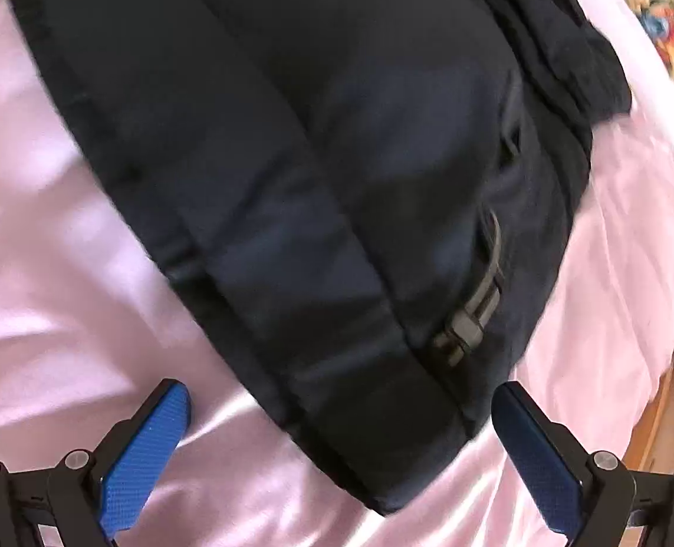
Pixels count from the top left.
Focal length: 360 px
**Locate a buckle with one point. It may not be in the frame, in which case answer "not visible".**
(466,328)

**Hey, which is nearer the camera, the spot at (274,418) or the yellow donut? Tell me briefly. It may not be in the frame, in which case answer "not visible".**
not visible

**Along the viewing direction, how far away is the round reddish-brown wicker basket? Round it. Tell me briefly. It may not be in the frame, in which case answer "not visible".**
not visible

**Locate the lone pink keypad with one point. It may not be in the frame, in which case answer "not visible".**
not visible

